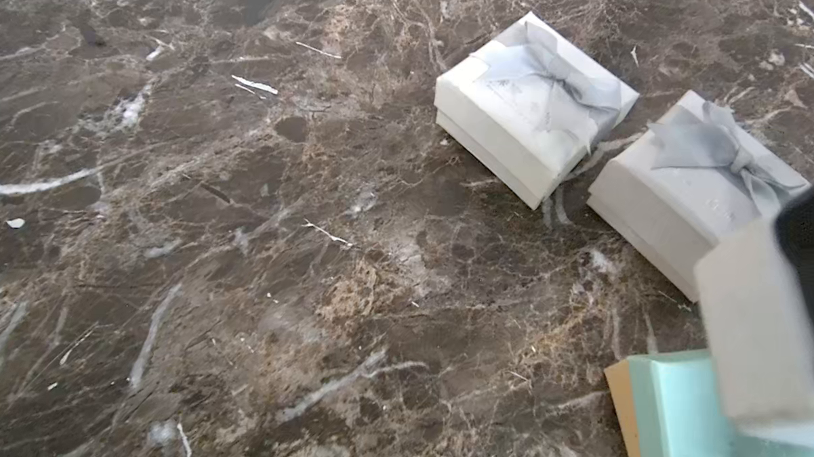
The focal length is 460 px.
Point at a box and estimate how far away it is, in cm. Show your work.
Location: (510, 120)
Opposite edges: (474, 51), (587, 153)
Apparent size = sqrt((587 - 474)^2 + (153 - 51)^2) = 152 px
Real size: about 7.2 cm
Depth = focal length * real size / apparent size = 460 * 7.2 / 152 = 21.8 cm
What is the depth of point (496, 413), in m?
0.187
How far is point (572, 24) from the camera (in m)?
0.307
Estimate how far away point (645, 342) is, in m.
0.211
